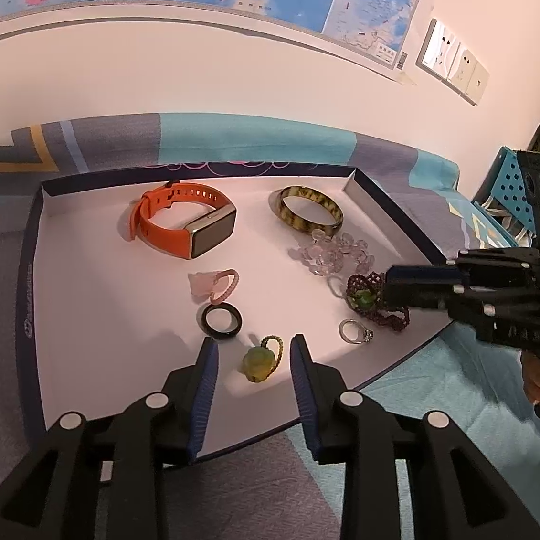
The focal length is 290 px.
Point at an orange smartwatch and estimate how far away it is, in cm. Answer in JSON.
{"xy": [188, 243], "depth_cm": 17.0}
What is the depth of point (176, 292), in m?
0.164
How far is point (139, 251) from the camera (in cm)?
17.6
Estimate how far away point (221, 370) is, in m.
0.140
